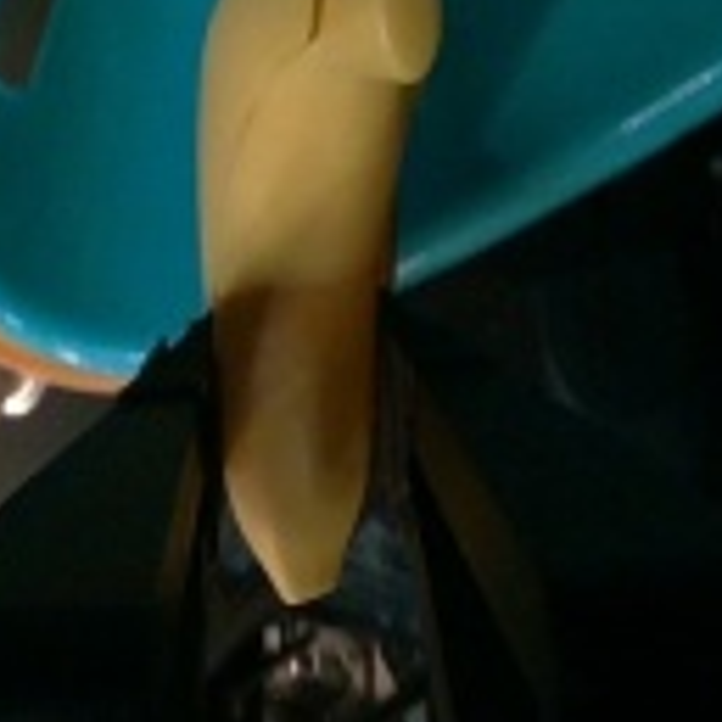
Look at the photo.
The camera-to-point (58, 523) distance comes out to 85 mm.
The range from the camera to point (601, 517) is 87 mm.
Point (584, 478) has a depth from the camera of 92 mm.
